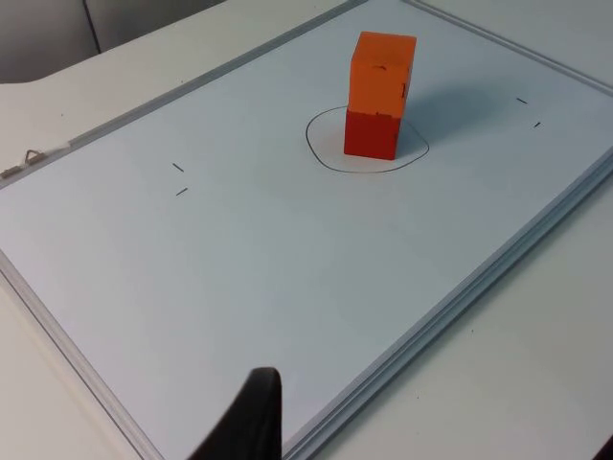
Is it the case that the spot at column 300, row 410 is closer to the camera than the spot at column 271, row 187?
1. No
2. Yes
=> 2. Yes
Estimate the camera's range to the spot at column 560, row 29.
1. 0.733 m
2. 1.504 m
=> 1. 0.733 m
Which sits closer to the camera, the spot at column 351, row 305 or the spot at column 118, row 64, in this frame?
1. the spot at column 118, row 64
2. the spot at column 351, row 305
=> 2. the spot at column 351, row 305
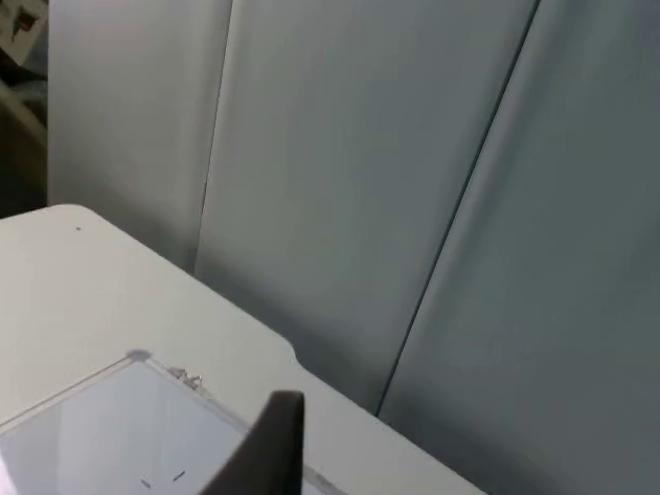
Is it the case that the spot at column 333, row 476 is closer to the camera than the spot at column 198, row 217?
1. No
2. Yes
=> 2. Yes
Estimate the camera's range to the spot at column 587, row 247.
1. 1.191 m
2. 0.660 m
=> 2. 0.660 m
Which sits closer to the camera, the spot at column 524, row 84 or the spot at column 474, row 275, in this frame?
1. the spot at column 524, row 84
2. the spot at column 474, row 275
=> 1. the spot at column 524, row 84
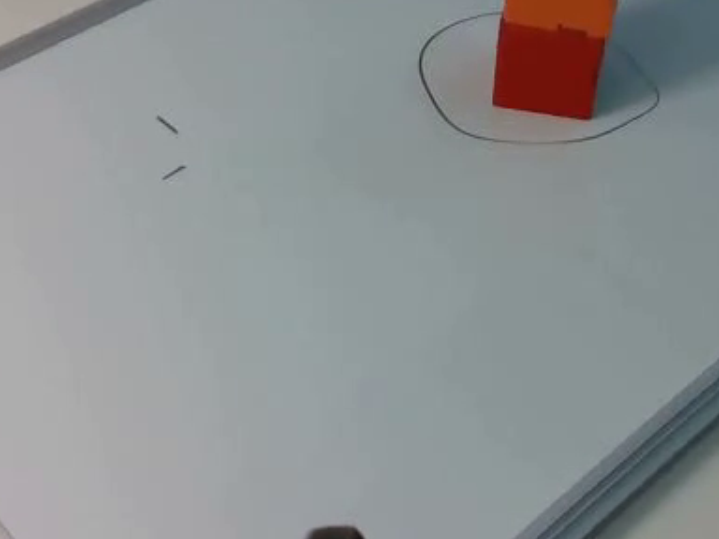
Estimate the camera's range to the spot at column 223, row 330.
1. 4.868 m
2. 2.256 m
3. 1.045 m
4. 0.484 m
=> 4. 0.484 m
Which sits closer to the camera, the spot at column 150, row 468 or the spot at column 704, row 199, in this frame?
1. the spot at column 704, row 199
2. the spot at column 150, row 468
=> 2. the spot at column 150, row 468
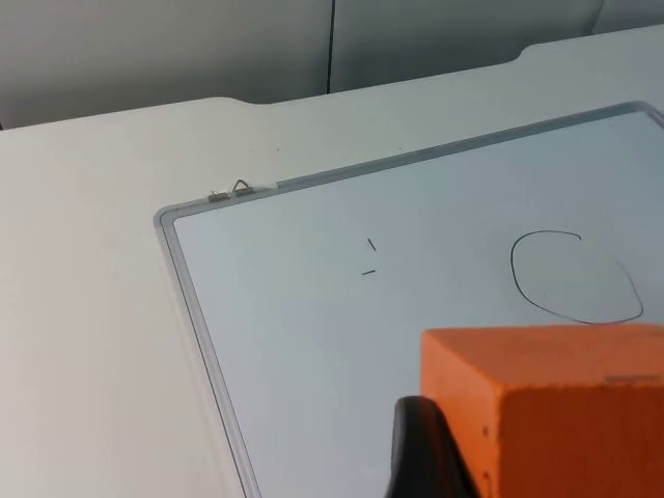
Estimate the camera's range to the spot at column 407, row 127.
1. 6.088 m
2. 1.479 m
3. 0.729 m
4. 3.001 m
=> 3. 0.729 m
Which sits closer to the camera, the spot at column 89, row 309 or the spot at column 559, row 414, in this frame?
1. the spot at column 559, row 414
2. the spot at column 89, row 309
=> 1. the spot at column 559, row 414
